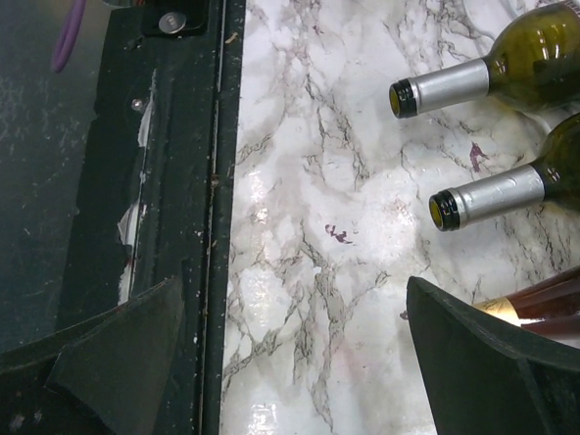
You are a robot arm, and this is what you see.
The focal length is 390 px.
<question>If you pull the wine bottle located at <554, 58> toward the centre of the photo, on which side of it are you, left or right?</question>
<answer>left</answer>
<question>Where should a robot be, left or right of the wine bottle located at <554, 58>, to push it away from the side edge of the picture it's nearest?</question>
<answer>right</answer>
